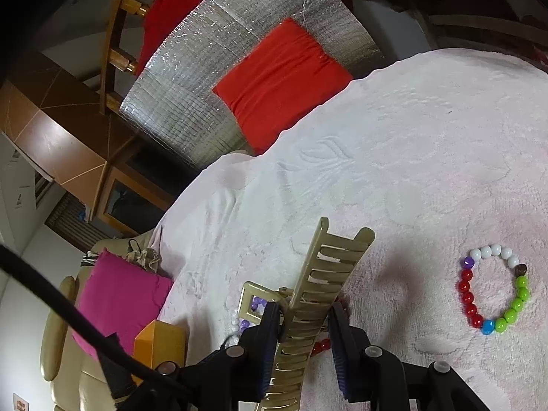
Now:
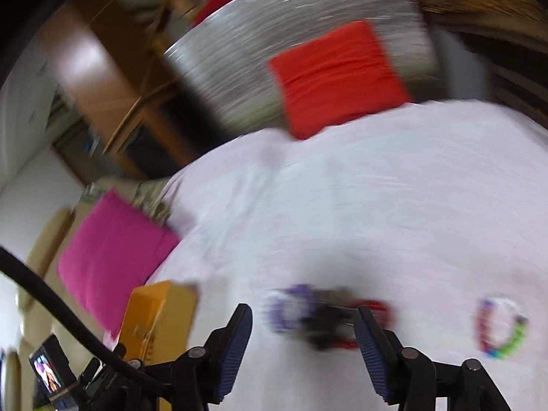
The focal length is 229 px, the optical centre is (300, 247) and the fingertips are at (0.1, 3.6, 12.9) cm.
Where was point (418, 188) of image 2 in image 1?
[362, 158]
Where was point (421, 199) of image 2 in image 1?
[366, 168]
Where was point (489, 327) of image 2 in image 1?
[477, 292]
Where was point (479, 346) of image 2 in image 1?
[469, 320]
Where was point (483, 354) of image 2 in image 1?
[476, 330]
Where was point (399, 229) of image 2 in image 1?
[345, 208]
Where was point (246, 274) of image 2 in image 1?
[219, 299]
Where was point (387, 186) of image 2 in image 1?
[331, 169]
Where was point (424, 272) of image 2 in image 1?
[379, 246]
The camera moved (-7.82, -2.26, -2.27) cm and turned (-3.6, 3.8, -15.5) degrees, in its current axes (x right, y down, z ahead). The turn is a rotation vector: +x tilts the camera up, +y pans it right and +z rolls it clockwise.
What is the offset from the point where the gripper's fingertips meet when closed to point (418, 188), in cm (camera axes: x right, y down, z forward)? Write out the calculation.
Match in image 1: (362, 158)
Lens distortion: too large to triangulate
Estimated depth ≈ 28.9 cm
Right of the camera ≈ 17.0 cm
Down from the camera ≈ -8.5 cm
Offset = (right, down, depth) − fingertips = (17.0, -8.5, 28.9) − (0.1, 3.6, 12.9) = (16.9, -12.1, 16.0) cm
Would the fingertips close on that exact spot? no
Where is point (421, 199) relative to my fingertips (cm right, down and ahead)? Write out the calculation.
Match in image 1: (366, 168)
Lens distortion: too large to triangulate
Estimated depth ≈ 27.6 cm
Right of the camera ≈ 16.5 cm
Down from the camera ≈ -6.6 cm
Offset = (right, down, depth) − fingertips = (16.5, -6.6, 27.6) − (0.1, 3.6, 12.9) = (16.4, -10.2, 14.7) cm
Would the fingertips close on that exact spot? no
